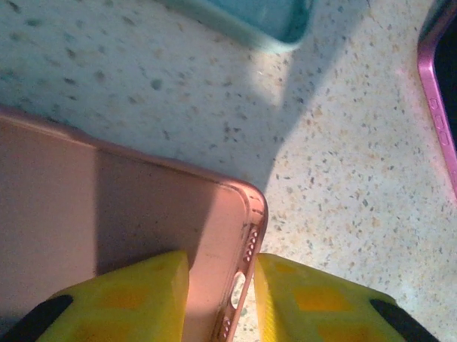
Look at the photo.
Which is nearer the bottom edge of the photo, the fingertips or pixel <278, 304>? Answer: pixel <278, 304>
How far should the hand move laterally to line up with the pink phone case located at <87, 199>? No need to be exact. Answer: 34 millimeters left
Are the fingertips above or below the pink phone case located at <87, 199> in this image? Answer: below
